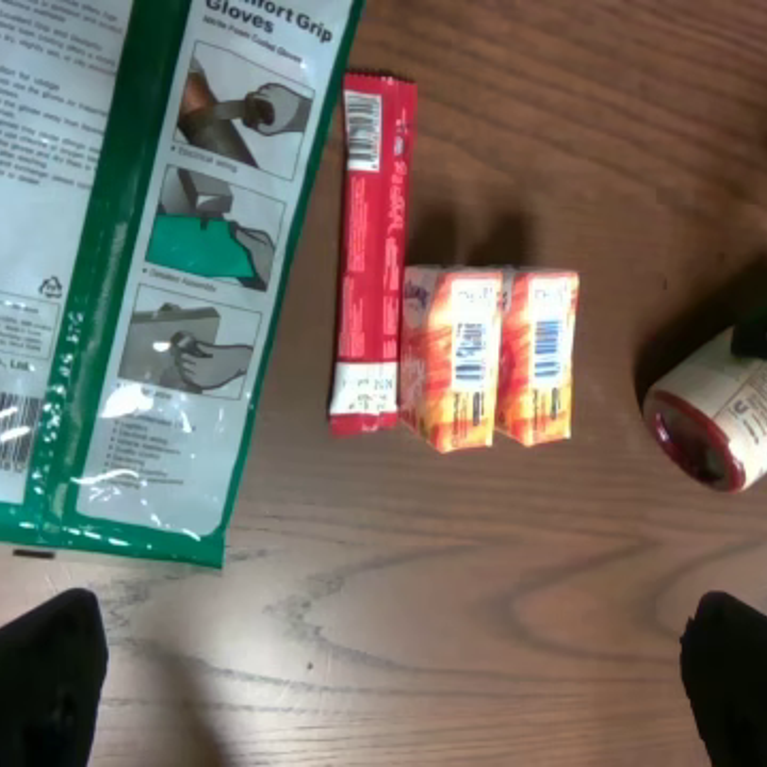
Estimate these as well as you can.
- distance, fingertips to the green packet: 21.8 centimeters
